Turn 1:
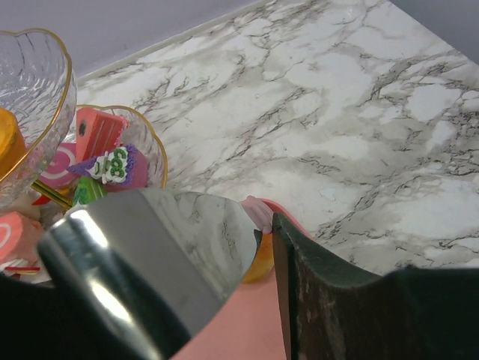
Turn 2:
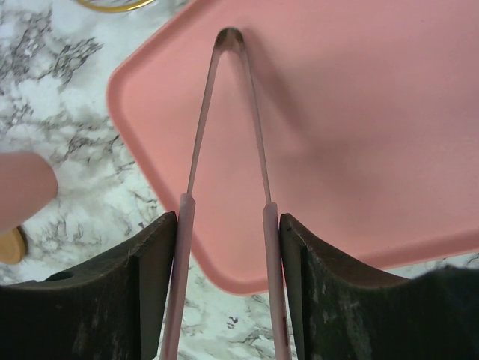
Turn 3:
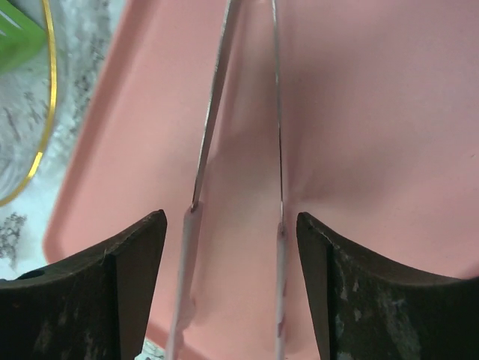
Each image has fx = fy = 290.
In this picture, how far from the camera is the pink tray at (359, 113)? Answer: About 13.5 centimetres
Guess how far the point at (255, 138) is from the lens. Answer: About 15.3 centimetres
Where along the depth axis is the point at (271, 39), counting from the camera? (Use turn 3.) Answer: About 13.1 centimetres
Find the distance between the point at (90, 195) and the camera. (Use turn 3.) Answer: About 20.0 centimetres
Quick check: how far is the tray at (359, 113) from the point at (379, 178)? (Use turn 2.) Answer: About 4.6 centimetres
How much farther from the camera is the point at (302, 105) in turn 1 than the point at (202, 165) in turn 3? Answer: 16.1 centimetres
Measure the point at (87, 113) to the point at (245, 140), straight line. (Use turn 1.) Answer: About 16.7 centimetres
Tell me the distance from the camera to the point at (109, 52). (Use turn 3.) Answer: About 14.4 centimetres
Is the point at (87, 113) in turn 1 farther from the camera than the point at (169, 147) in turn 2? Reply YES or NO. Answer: YES
